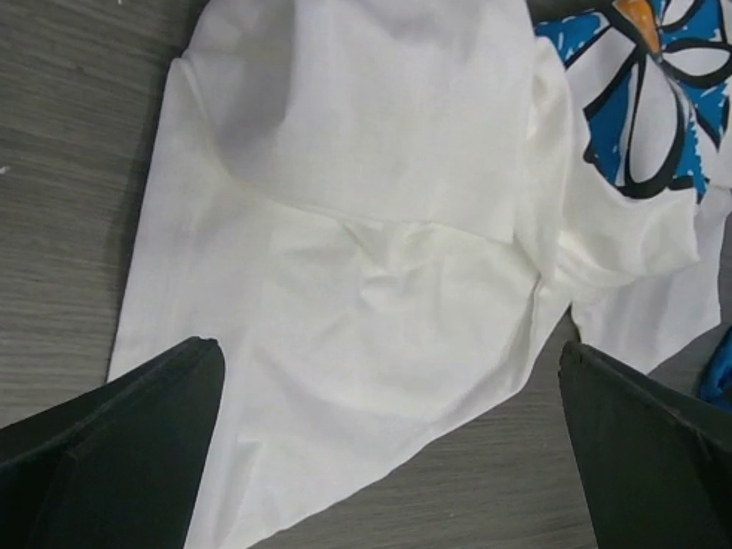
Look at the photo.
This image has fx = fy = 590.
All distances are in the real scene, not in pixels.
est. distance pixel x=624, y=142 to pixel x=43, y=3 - 0.25 metres
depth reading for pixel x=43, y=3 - 0.20 metres
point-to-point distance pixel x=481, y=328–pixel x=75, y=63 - 0.25 metres
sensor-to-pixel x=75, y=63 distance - 0.21 metres
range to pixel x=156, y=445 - 0.11 metres
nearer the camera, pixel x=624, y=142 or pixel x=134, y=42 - pixel x=134, y=42
